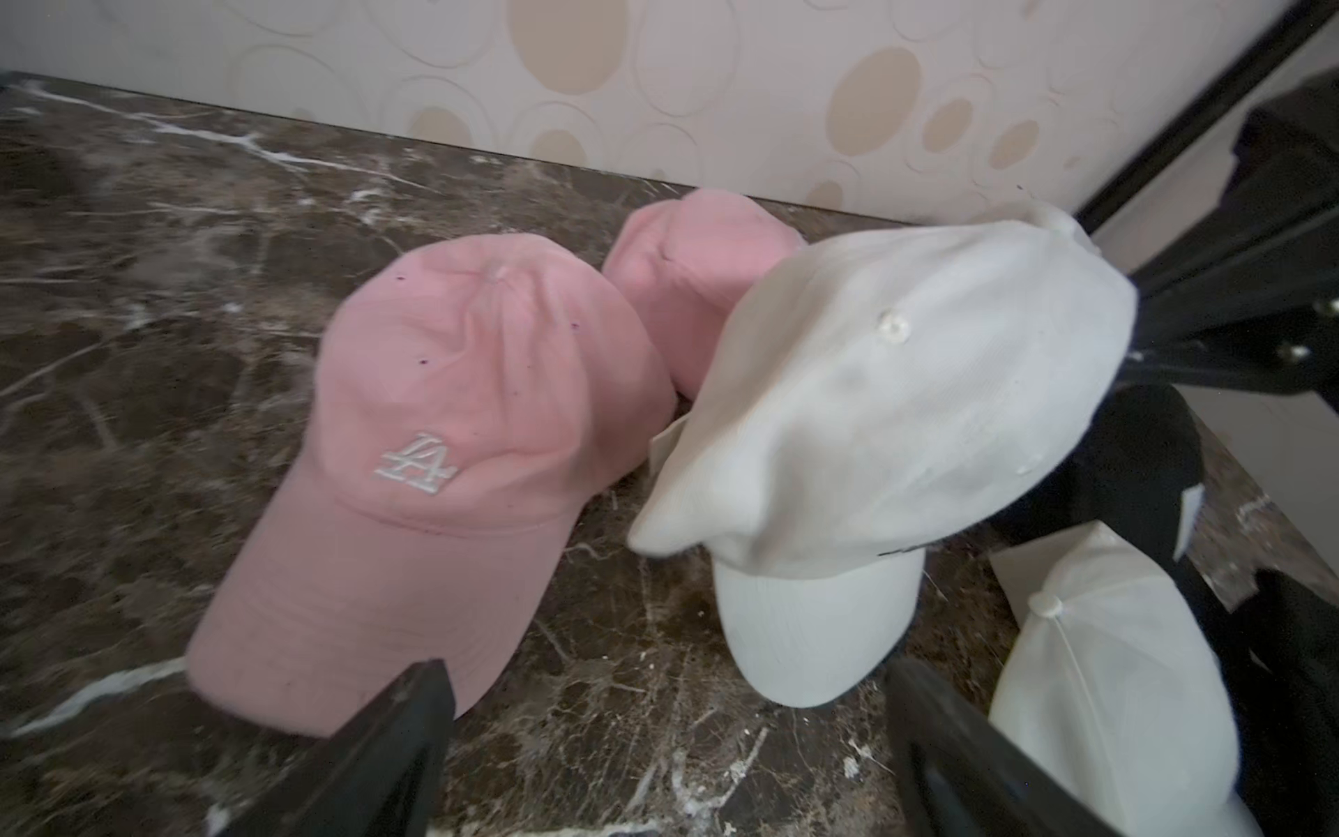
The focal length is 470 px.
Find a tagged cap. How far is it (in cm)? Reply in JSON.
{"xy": [495, 393], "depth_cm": 24.0}
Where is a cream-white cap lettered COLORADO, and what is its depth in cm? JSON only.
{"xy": [913, 370], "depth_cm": 12.0}
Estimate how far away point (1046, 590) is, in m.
0.250
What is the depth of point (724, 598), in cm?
19.4
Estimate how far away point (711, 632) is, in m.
0.263
